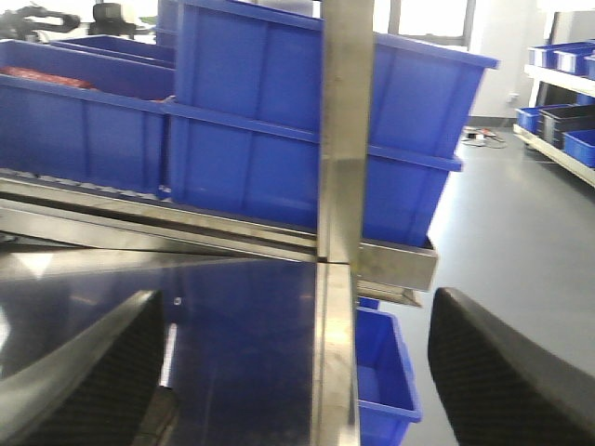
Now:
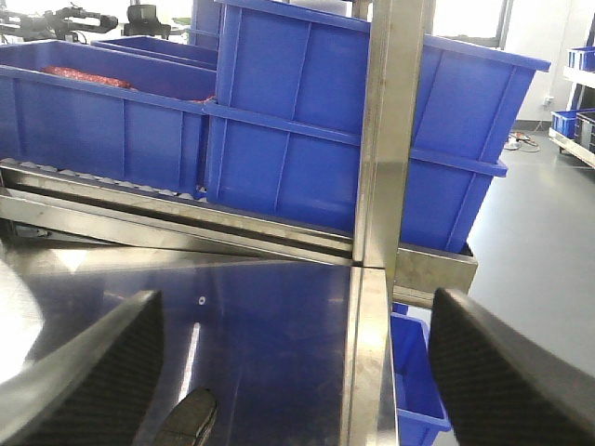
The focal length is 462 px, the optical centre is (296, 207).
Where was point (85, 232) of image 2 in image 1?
[46, 235]
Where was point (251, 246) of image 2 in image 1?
[216, 245]
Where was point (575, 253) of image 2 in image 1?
[539, 244]
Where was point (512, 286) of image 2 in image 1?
[480, 278]
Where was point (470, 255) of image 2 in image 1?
[431, 248]
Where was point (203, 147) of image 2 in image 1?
[165, 147]
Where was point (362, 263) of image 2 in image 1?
[326, 259]
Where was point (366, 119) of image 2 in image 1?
[325, 117]
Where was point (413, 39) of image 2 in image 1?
[365, 38]
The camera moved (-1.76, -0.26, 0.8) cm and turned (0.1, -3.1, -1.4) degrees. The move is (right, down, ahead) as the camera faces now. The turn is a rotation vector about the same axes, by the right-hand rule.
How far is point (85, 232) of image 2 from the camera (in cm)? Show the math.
In image 1: (46, 235)
Lens distortion: small
Corrected for the turn = (46, 235) rotated by (-0.1, 3.1, 1.4) degrees = (77, 229)
Disparity in x = 77 - 85 = -8 px, too small to triangulate
Depth ≈ 74.0 cm
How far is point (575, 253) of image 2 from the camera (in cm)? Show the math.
In image 1: (539, 244)
Lens distortion: small
Corrected for the turn = (539, 244) rotated by (-0.1, 3.1, 1.4) degrees = (571, 252)
Disparity in x = 571 - 575 = -4 px, too small to triangulate
Depth ≈ 254.1 cm
